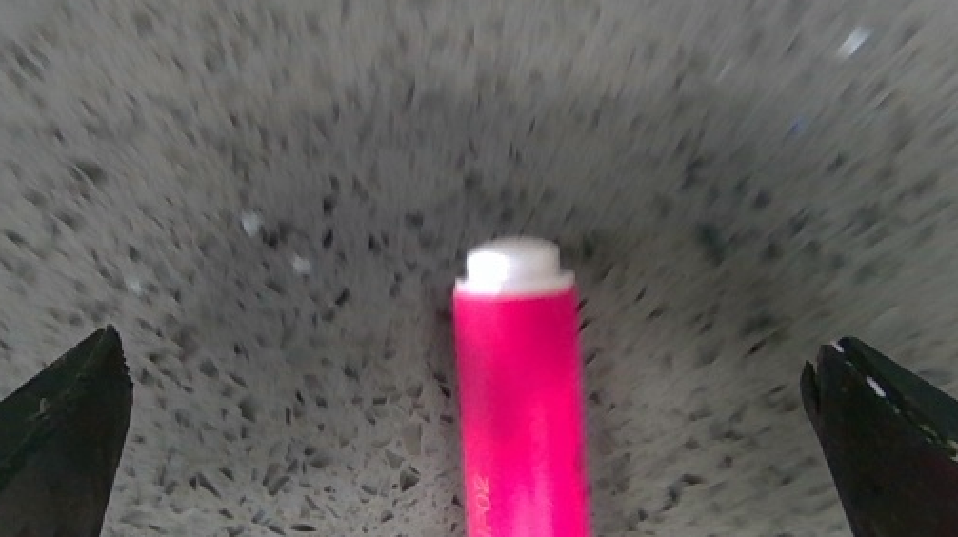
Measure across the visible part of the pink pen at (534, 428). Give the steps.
Real span ≈ 1.4 cm
Endpoints: (461, 433), (583, 425)
Span in the image = sqrt((583 - 461)^2 + (433 - 425)^2) = 122 px
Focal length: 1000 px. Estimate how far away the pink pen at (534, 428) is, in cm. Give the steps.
Distance = focal length * real span / span in the image = 1000 * 1.4 / 122 = 11.5 cm
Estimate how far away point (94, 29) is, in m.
0.12
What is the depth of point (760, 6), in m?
0.12
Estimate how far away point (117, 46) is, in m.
0.12
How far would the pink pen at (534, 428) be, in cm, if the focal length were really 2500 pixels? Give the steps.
Distance = focal length * real span / span in the image = 2500 * 1.4 / 122 = 28.7 cm
